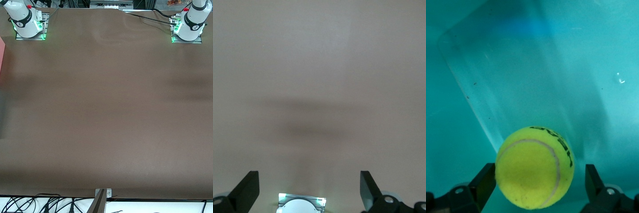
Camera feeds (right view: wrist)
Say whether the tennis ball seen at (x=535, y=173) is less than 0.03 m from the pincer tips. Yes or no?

no

